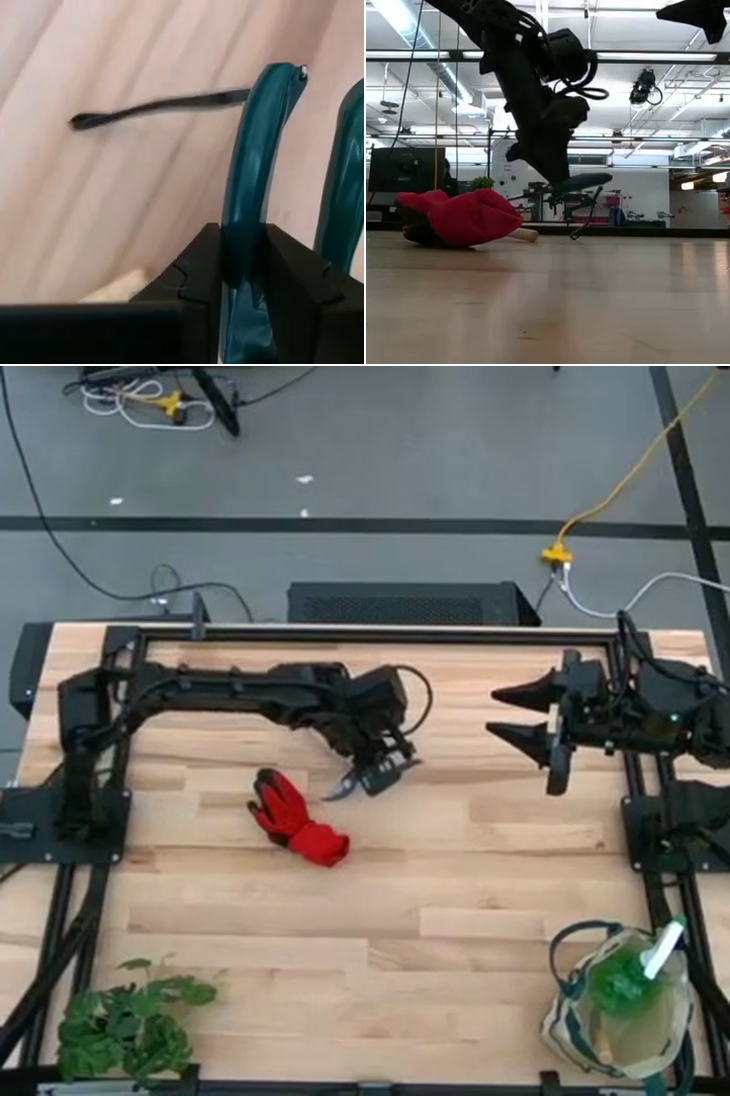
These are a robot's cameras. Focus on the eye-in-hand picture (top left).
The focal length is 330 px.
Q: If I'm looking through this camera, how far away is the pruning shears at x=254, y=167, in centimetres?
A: roughly 9.2 cm
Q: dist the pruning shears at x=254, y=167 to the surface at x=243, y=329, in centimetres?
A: roughly 5.1 cm
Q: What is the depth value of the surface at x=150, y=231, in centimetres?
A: roughly 18.4 cm
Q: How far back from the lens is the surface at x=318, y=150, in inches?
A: roughly 7.5 in
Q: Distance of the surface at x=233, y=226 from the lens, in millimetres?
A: roughly 93 mm
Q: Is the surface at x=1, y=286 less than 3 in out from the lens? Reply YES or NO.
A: NO
